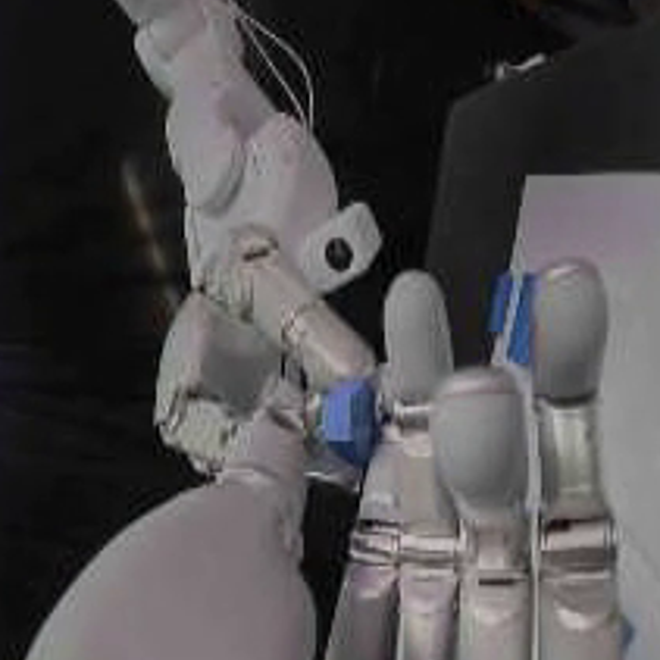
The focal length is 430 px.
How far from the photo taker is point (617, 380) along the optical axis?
0.738 ft

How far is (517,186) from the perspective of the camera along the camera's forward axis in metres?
0.404

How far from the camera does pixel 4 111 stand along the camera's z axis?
1.231 m

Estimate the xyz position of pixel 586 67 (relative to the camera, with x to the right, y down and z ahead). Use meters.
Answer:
(0.204, -0.181, 0.296)

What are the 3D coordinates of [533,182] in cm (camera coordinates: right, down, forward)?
(18.5, -11.5, 36.8)

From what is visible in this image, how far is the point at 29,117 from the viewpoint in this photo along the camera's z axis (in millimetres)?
1231

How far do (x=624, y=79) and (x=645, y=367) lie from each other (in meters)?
0.168

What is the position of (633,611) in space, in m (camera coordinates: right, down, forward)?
(0.166, 0.109, 0.170)

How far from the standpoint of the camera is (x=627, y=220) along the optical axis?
23.3cm

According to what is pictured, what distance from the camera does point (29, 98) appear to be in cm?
121.4

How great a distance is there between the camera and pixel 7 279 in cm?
138.5

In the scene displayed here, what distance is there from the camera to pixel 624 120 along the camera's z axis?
247 millimetres

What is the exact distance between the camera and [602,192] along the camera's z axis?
26.3 centimetres
